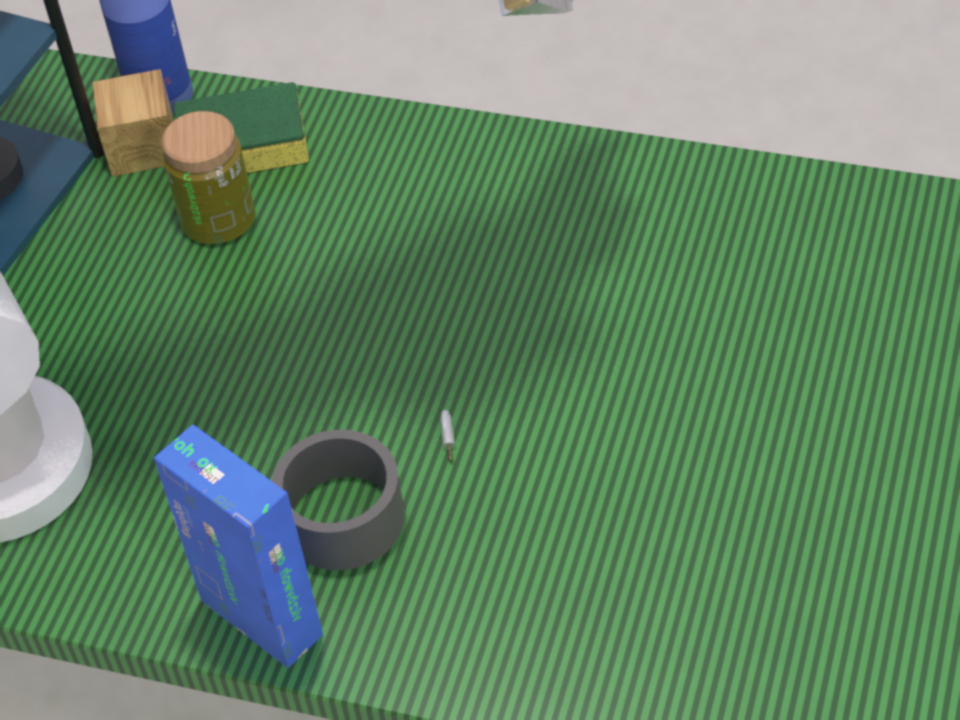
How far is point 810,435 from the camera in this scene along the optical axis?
1556mm

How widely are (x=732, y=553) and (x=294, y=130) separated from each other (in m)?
0.545

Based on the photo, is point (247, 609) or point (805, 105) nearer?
point (247, 609)

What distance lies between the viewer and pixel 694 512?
1519 mm

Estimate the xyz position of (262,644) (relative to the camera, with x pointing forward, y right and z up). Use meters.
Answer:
(1.467, -0.153, -0.201)

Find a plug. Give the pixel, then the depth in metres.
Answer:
(447, 433), 1.572 metres

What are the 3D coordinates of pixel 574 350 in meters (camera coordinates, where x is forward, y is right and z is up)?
(1.626, 0.074, 0.007)

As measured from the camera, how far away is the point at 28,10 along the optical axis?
312.8 cm

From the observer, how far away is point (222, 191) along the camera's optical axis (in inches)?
66.19

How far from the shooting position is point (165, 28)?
177.1 centimetres

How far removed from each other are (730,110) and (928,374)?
4.388 ft

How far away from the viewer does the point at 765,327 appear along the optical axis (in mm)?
1626

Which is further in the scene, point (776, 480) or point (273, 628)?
point (776, 480)

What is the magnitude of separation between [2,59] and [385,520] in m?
0.512

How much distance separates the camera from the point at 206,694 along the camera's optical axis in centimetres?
234.2

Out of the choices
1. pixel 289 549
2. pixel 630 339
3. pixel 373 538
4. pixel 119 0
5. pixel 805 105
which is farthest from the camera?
pixel 805 105

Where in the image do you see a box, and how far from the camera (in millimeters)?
[240, 544], 1361 millimeters

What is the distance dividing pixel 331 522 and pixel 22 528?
0.229 meters

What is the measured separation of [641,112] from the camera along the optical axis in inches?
113.56
